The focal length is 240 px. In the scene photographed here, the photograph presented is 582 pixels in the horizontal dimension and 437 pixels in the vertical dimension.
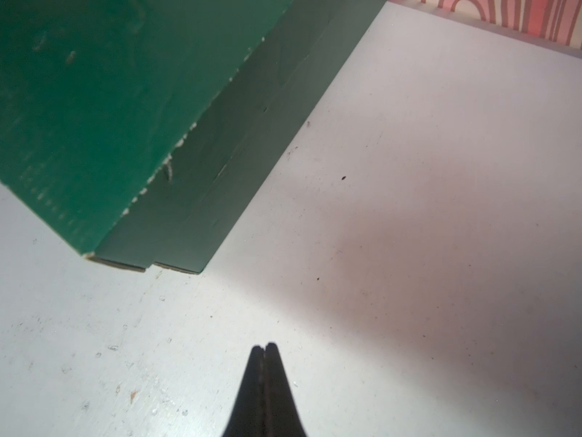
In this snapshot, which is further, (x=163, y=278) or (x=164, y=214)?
(x=163, y=278)

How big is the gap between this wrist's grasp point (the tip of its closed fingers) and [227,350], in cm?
9.4

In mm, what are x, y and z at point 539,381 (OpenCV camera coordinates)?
(165, 102, 181)

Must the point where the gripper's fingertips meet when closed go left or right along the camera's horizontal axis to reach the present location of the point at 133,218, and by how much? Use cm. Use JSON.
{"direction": "left", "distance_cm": 5.0}

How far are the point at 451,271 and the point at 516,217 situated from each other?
71mm

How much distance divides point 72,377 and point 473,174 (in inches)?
13.57

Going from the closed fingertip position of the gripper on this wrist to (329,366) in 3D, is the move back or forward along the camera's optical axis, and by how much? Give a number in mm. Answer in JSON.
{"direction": "forward", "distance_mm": 79}

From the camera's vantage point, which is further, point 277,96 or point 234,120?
point 277,96

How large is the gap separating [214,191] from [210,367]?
11.9 centimetres

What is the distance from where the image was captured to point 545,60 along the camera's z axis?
0.847 ft

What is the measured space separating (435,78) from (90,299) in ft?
1.156

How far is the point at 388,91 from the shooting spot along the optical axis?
241 mm

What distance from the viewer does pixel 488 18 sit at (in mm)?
284

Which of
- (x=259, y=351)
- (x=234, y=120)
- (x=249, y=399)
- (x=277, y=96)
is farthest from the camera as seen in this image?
(x=277, y=96)

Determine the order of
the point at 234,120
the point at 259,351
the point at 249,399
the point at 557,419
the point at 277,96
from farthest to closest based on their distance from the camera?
the point at 557,419 > the point at 277,96 > the point at 234,120 > the point at 259,351 > the point at 249,399

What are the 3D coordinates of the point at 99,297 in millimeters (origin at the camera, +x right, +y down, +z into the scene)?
(-149, 57, 176)

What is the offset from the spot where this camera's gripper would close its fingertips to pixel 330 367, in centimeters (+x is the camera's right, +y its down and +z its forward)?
(3.5, 4.6, 7.9)

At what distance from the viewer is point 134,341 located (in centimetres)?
17.0

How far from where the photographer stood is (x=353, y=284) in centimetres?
19.0

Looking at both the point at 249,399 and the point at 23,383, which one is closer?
the point at 249,399

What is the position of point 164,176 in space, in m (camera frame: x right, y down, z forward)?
(-0.050, -0.015, 0.091)

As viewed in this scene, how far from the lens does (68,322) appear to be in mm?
170

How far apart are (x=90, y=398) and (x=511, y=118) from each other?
0.400m

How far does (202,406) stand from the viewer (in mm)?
162

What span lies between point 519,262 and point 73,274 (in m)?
0.346

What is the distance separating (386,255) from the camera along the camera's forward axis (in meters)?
0.198

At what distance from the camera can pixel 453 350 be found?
18.2cm
